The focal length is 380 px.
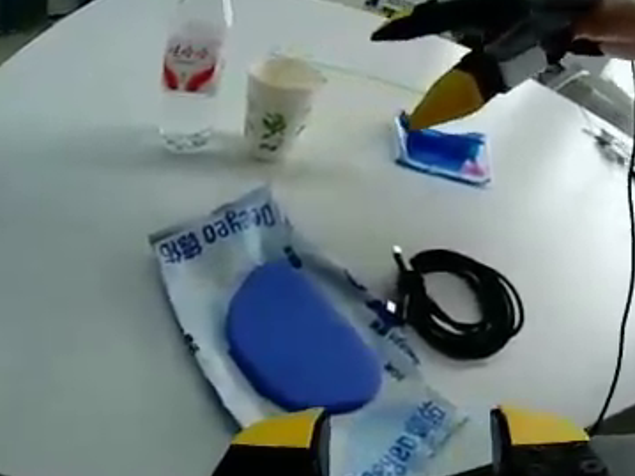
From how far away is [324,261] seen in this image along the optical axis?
0.267 meters

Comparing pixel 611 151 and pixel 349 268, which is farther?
pixel 611 151

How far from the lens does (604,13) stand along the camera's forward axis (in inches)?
6.54

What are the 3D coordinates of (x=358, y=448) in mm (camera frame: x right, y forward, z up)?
(17, 178, -112)

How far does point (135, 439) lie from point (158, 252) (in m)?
0.117

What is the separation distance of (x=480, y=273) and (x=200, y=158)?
273mm

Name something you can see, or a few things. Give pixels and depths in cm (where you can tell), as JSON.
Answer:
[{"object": "thin black cord", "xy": [630, 225]}, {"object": "white table", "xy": [27, 243]}, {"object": "blue pouch", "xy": [298, 331], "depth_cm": 22.3}, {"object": "small blue packet", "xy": [444, 153], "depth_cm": 43.8}]

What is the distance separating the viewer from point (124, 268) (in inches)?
9.15

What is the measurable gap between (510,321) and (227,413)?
0.745ft

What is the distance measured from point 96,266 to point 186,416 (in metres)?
0.120

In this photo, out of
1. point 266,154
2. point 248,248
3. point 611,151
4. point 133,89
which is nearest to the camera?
point 248,248

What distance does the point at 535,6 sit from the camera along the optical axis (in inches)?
7.26

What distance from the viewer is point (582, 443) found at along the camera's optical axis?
7.0cm

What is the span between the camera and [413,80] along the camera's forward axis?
2.101ft

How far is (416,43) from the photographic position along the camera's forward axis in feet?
2.900

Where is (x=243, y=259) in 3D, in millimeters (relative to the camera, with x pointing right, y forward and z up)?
(-51, 254, -14)

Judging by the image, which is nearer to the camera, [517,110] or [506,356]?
[506,356]

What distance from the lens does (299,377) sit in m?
0.201
